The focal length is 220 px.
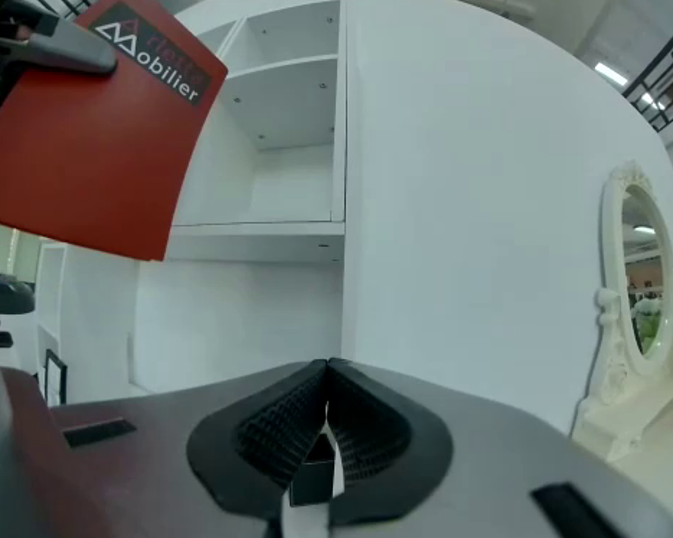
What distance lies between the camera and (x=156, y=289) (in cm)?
54.2

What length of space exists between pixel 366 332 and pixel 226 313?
1.099 feet

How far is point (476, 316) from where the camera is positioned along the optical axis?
1.396ft

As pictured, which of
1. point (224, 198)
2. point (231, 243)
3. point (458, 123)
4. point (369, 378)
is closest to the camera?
point (369, 378)

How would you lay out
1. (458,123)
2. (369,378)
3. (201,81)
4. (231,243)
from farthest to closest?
(458,123) > (231,243) > (201,81) > (369,378)

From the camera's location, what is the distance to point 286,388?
3.08 inches

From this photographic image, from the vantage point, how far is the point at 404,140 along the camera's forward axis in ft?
1.59

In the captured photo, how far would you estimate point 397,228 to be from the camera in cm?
46.5

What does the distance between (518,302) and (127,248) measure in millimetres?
660

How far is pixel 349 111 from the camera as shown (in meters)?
0.25

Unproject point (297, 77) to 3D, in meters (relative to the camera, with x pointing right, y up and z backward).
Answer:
(-0.070, 0.350, -0.309)

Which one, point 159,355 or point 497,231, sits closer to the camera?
point 497,231

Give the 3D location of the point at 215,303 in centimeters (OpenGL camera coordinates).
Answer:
(-30.3, -9.2, -50.7)

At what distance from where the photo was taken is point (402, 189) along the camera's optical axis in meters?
0.47

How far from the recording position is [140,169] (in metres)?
0.14

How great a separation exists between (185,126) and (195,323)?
0.50m

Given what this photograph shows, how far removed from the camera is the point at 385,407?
6.9 cm

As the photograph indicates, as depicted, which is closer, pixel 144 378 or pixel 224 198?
pixel 224 198

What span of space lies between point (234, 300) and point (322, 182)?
361 mm

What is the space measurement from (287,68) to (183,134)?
260 millimetres

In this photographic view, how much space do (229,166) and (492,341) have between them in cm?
69.4

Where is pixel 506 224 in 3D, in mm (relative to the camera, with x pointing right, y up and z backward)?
(409, 99, -441)

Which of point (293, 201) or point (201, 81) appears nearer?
point (201, 81)
